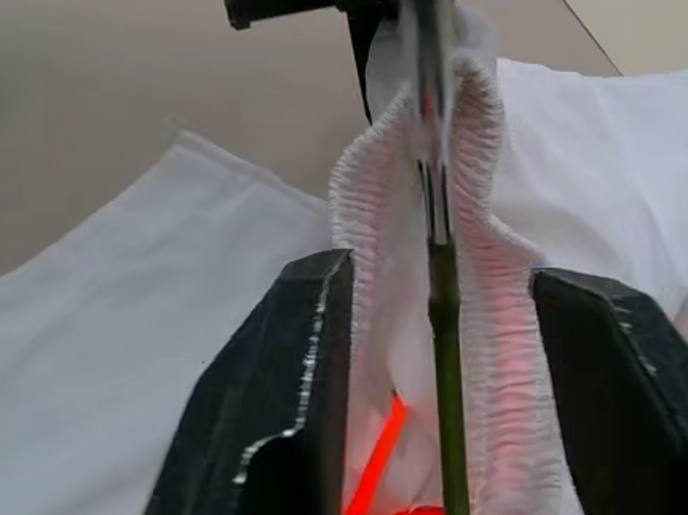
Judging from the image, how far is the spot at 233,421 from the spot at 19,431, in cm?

About 21cm.

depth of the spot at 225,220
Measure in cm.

About 29cm.

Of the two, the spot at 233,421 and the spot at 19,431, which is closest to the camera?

The spot at 233,421.

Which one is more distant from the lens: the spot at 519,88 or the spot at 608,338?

The spot at 519,88.

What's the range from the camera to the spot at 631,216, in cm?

About 28cm.

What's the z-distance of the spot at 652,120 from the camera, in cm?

About 31cm.

